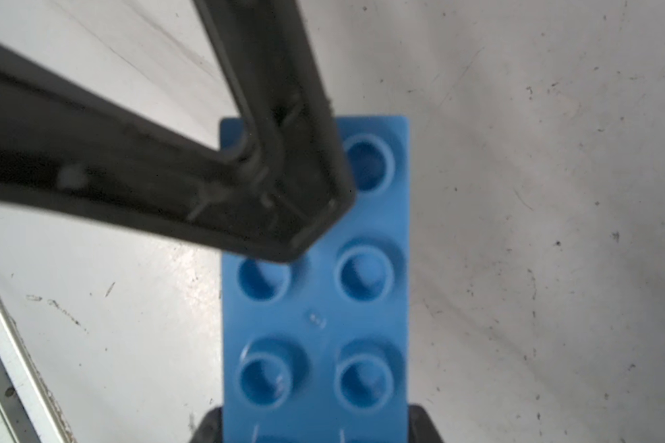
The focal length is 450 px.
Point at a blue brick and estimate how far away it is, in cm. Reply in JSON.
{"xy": [314, 318], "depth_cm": 7.5}
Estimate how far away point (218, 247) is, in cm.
6.1
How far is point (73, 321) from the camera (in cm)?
17.8
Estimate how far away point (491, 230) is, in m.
0.166
